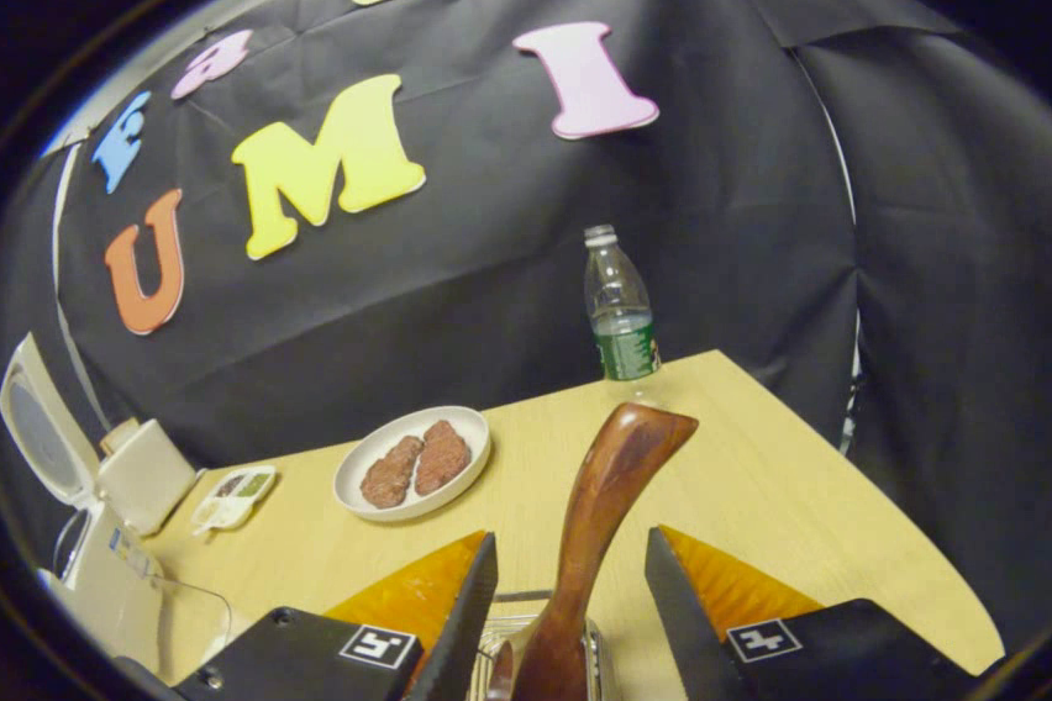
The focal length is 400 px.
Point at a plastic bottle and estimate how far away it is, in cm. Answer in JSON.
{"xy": [613, 284], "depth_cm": 36.8}
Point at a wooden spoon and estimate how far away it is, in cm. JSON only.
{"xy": [645, 432], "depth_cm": 11.3}
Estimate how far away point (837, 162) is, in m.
0.499
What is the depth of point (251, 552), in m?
0.319
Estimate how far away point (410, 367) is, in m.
0.626
